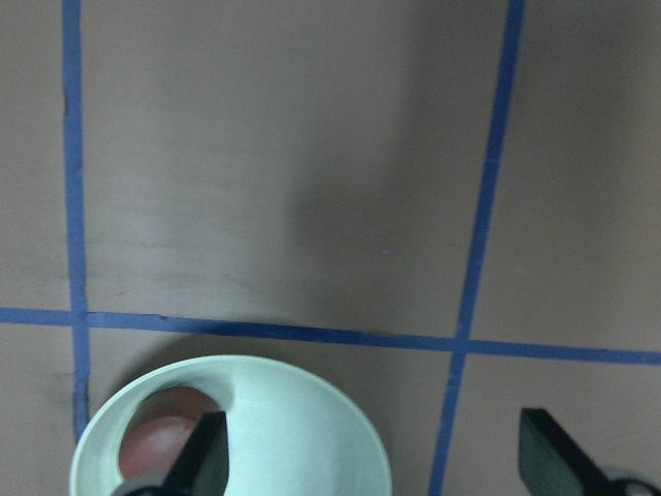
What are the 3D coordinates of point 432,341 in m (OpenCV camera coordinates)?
(0.063, 0.062, 0.312)

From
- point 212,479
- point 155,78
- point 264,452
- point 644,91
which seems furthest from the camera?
point 264,452

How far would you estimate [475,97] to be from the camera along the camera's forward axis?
0.28 meters

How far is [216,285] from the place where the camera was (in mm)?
293

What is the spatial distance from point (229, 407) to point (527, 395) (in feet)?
0.66

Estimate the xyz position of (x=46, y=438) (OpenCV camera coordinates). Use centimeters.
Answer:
(-18.8, 12.5, 31.1)

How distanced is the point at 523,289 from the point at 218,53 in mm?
233

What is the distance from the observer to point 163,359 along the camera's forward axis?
30.2 centimetres

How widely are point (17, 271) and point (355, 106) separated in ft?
0.73

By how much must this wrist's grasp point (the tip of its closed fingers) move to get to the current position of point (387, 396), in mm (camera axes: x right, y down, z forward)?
(23, 41, 159)

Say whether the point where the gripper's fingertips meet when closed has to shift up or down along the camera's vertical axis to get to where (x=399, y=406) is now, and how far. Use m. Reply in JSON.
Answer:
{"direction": "down", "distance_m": 0.049}

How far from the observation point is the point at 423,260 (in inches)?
11.74

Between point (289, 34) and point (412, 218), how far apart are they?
0.13 meters

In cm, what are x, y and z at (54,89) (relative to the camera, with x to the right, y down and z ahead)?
(-15.4, -8.6, 26.0)

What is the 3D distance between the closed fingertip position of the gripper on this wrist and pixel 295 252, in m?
0.15

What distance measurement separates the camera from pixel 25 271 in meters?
0.28

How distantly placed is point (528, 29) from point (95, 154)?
0.836 ft

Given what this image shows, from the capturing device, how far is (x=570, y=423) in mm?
334

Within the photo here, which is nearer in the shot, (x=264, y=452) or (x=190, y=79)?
(x=190, y=79)

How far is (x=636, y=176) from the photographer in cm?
29.5

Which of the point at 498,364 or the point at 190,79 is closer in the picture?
the point at 190,79

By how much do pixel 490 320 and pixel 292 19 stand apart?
0.716 feet

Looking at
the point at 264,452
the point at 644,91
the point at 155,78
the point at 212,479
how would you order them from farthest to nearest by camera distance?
1. the point at 264,452
2. the point at 644,91
3. the point at 155,78
4. the point at 212,479

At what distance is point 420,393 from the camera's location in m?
0.32

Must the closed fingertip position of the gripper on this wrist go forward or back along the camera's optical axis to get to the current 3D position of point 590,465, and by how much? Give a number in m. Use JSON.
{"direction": "back", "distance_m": 0.048}

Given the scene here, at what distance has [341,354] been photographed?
0.31 m

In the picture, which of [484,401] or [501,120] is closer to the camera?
[501,120]
